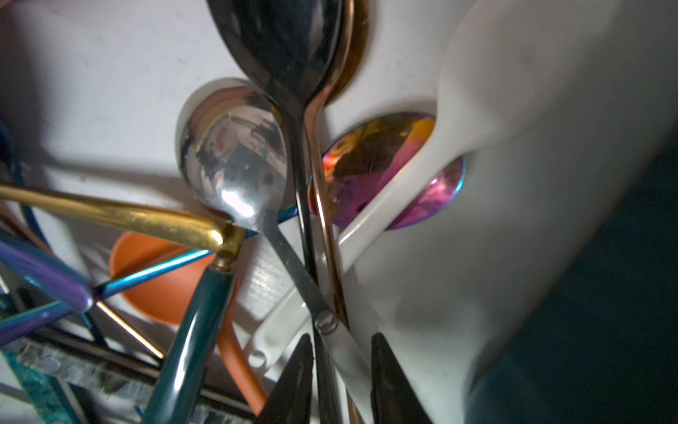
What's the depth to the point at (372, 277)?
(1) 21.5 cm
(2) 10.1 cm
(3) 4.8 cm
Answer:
2
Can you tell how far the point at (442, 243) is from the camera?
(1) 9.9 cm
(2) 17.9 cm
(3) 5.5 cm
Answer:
1
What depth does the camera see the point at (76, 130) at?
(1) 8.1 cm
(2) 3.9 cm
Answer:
1
